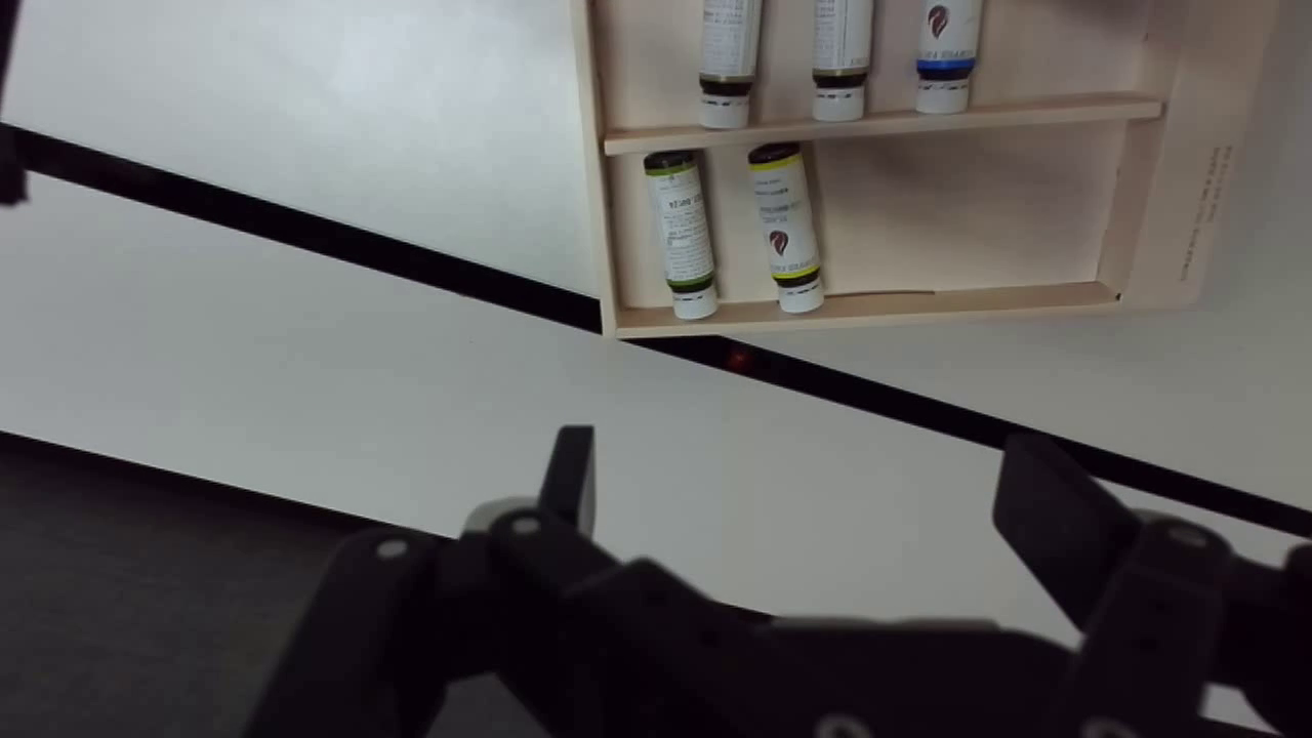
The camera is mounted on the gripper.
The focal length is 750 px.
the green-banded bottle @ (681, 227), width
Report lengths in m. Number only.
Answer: 0.023
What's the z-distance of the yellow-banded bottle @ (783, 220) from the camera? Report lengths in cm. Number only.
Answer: 34.4
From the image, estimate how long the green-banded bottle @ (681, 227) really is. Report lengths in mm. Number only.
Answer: 80
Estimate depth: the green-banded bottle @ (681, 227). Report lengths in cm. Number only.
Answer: 34.3
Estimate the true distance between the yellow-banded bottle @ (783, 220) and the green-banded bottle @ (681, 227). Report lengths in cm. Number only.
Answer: 4.7
